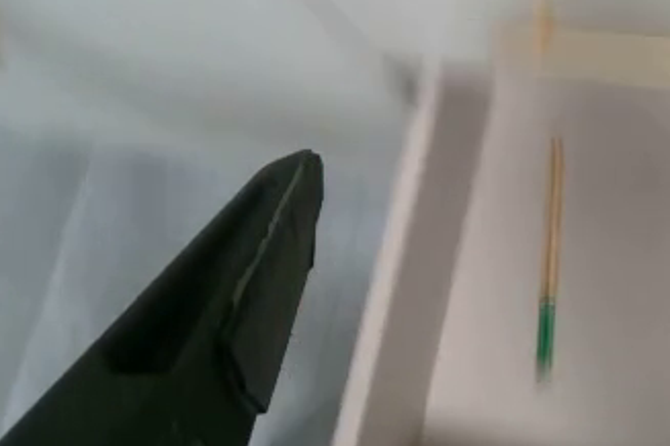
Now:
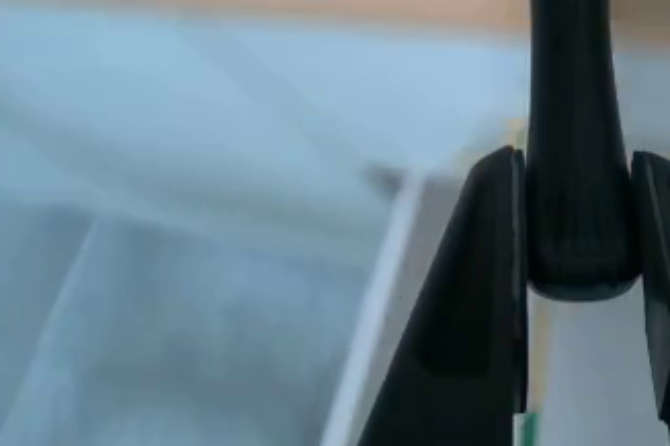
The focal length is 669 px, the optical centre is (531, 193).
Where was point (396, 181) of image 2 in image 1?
[412, 73]
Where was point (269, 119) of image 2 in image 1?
[291, 11]
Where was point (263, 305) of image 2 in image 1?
hidden
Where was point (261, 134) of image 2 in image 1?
[281, 29]
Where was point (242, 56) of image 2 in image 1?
out of view
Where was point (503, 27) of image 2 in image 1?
out of view
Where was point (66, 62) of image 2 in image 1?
out of view
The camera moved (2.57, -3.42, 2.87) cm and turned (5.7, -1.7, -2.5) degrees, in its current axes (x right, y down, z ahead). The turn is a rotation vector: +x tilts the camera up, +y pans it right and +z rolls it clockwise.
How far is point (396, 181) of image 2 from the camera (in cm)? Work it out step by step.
Match in image 1: (412, 73)
Lens distortion: small
Corrected for the turn = (412, 73) rotated by (-5.7, 1.7, 2.5) degrees = (438, 137)
Parallax in y = 137 − 181 = -44 px
Pixels from centre = 137 − 193 = -56 px
Depth = (focal length × move down − pixels from centre × move ahead) / parallax = (669 × (-3.42) − (-56) × 2.87) / (-44) = (-2287.98 − (-160.72)) / (-44) = -2127.26 / (-44) = 48.3 cm
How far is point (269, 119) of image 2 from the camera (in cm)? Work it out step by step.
Match in image 1: (291, 11)
Lens distortion: small
Corrected for the turn = (291, 11) rotated by (-5.7, 1.7, 2.5) degrees = (325, 73)
Parallax in x = 325 − 269 = 56 px
Pixels from centre = 325 − 531 = -206 px
Depth = (focal length × move right − pixels from centre × move ahead) / parallax = (669 × 2.57 − (-206) × 2.87) / 56 = (1719.33 − (-591.22)) / 56 = 2310.55 / 56 = 41.3 cm
